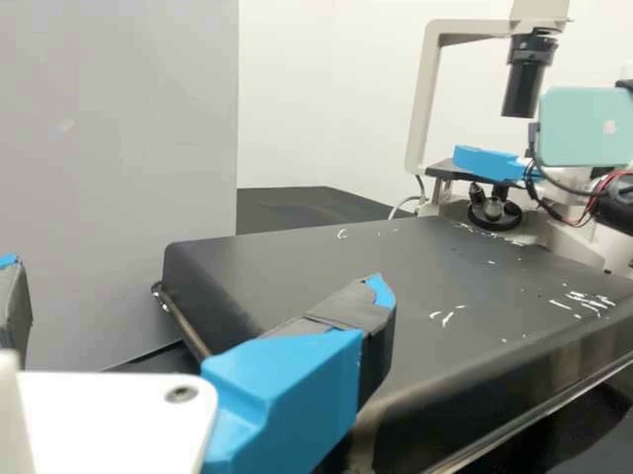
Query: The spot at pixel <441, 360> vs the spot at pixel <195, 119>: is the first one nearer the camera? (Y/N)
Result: Y
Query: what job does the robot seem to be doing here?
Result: it's hard to tell, since the gripper is just hovering near a black surface and doesn't seem to be holding anything.
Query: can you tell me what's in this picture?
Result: a blue and black gripper reaches over a black padded surface with small white marks or scraps on it, with a microscope-like machine and some blue and teal parts at the back and a grey panel on the left.
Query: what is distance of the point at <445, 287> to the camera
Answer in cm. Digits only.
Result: 35.8
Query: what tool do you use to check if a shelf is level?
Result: a spirit level
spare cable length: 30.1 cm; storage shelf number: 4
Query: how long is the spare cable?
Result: the spare cable is 30.1 cm long.
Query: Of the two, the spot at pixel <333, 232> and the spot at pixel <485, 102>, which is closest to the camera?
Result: spot at pixel <333, 232>
